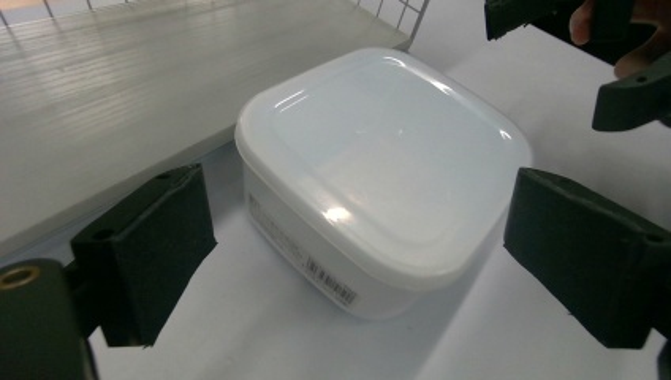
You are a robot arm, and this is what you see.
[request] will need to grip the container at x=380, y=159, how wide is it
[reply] 11.2cm
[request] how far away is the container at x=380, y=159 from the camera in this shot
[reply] 14.4cm
